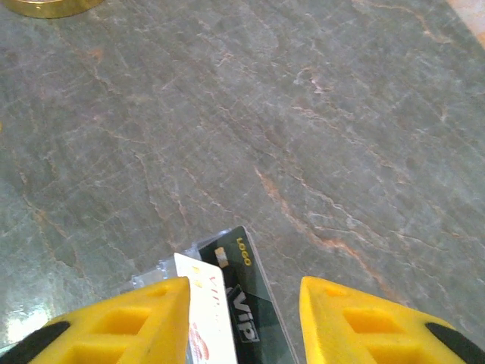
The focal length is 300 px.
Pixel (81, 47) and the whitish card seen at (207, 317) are 319 millimeters apart.
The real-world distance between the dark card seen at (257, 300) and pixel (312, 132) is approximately 197 millimeters.
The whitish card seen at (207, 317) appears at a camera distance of 162 millimeters.
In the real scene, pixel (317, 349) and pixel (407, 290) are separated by 227 millimeters, point to point.
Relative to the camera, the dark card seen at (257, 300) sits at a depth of 153 millimeters.
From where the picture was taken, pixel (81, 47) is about 325 millimeters away.
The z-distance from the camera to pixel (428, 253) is 268 millimeters.
